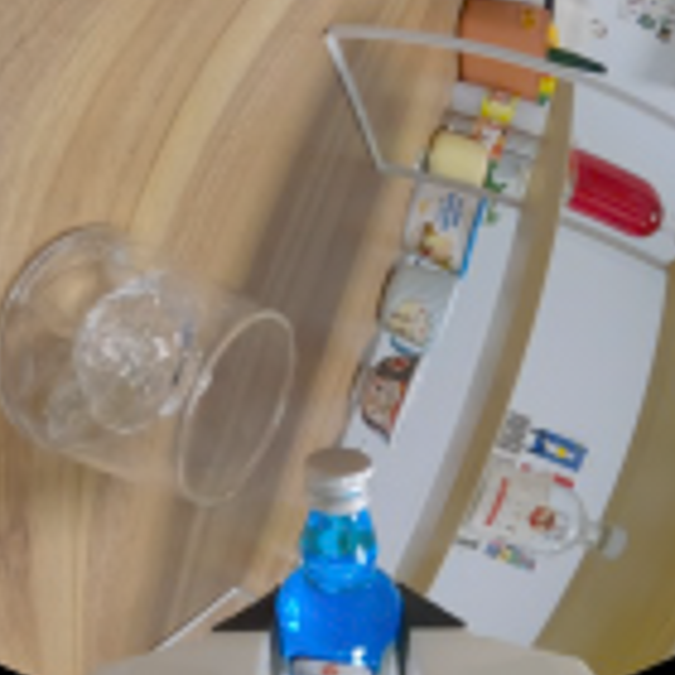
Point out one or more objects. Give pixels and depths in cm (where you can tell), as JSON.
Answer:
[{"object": "blue liquid bottle", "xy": [335, 614], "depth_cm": 9.3}, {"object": "clear glass tumbler", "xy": [137, 359]}, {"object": "clear labelled bottle", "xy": [532, 508]}, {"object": "red bottle", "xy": [614, 195], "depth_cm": 18.2}]

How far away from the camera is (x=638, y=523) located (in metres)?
0.238

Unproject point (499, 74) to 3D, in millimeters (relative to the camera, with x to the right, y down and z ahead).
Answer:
(283, -476, 594)

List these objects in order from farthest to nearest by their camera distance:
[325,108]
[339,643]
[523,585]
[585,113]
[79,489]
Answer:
[523,585] → [585,113] → [325,108] → [79,489] → [339,643]

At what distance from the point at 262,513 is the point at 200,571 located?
11.9cm

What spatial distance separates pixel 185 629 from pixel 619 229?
0.447 metres

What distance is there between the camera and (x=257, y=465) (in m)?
0.360

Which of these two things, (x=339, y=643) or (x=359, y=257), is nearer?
(x=339, y=643)

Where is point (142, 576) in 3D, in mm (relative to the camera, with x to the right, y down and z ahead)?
(-126, 150, 217)

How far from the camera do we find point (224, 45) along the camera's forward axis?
153 millimetres

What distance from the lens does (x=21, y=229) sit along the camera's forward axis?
4.01 inches

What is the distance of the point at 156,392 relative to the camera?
0.328 feet

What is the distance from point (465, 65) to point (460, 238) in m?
0.373

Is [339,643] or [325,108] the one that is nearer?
[339,643]

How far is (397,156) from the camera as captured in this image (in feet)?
1.517

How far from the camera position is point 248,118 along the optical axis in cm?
19.4

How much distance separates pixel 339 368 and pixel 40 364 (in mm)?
428

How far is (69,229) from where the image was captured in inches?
4.79
